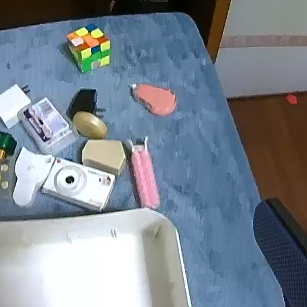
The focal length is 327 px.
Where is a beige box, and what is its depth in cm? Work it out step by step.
Position in the image: (104, 153)
Edges: (83, 147), (126, 161)
Apparent size = sqrt((126 - 83)^2 + (161 - 147)^2) = 45 px
True size: about 6.3 cm
Distance from the camera = focal length * true size / apparent size = 327 * 6.3 / 45 = 45.8 cm
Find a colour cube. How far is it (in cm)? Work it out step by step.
Position in the image: (89, 47)
Edges: (83, 27), (97, 67)
Apparent size = sqrt((97 - 83)^2 + (67 - 27)^2) = 42 px
True size: about 7.4 cm
Distance from the camera = focal length * true size / apparent size = 327 * 7.4 / 42 = 57.6 cm
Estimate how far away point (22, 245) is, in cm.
39.1
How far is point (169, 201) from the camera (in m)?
0.427
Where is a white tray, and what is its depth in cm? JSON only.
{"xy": [178, 277], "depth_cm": 31.1}
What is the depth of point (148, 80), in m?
0.548
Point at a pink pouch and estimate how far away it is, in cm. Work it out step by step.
Position in the image: (156, 99)
Edges: (131, 93), (175, 105)
Apparent size = sqrt((175 - 131)^2 + (105 - 93)^2) = 46 px
True size: about 7.4 cm
Distance from the camera = focal length * true size / apparent size = 327 * 7.4 / 46 = 52.6 cm
